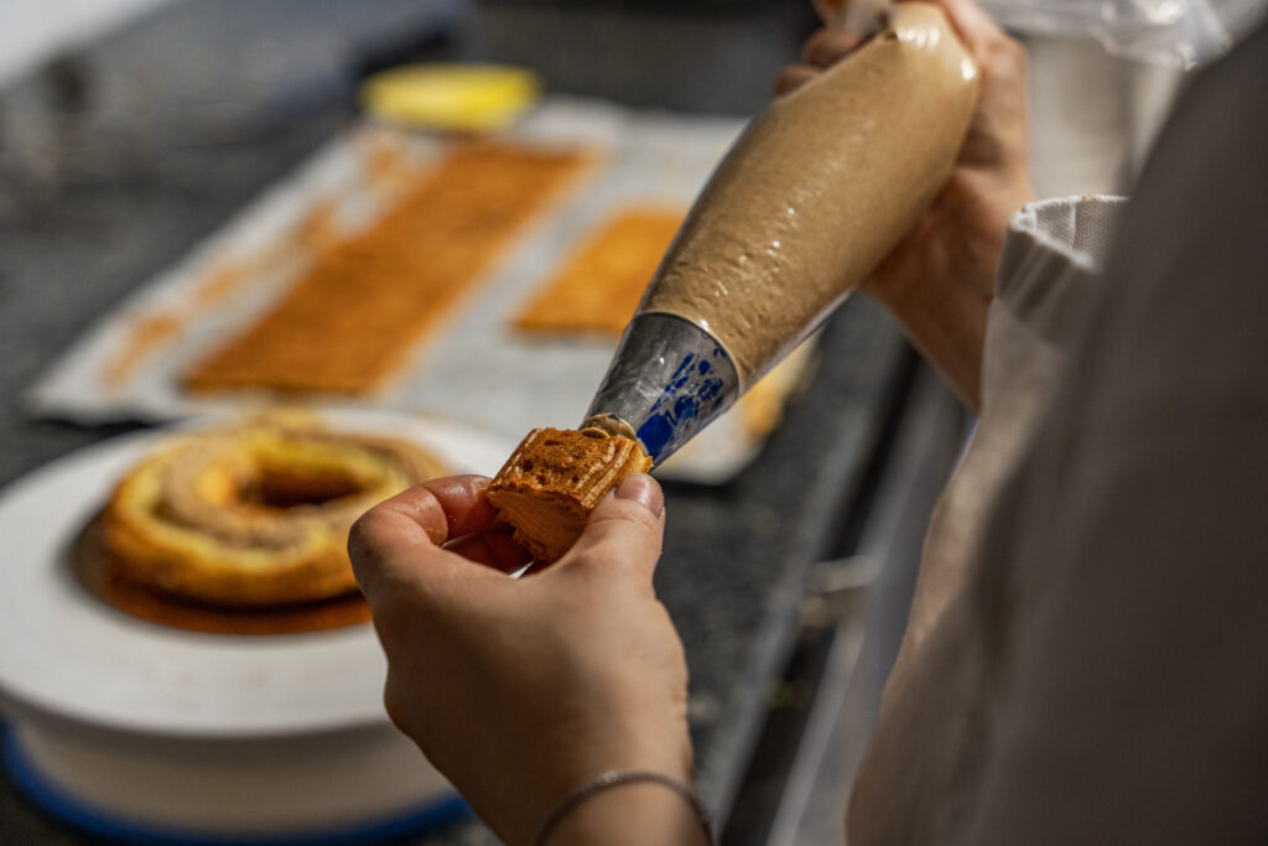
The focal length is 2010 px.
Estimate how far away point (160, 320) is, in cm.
128.8
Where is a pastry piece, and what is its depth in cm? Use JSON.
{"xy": [390, 278], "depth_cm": 135.7}
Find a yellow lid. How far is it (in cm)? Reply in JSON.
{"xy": [452, 95], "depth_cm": 165.8}
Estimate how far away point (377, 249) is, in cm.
139.9
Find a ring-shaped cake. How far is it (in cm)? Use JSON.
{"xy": [254, 510], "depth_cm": 92.1}
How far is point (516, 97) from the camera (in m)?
1.658
